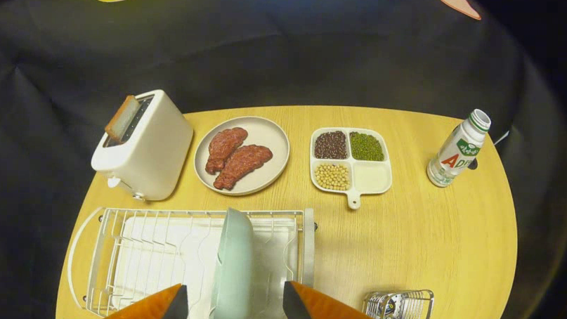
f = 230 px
- depth diff the spot at <327, 175> - the spot at <327, 258> (centimetres): 9
- depth diff the desk at <414, 243> - the spot at <273, 300> (centimetres): 5
- depth diff the spot at <185, 47> - the spot at <133, 134> (centimetres): 12
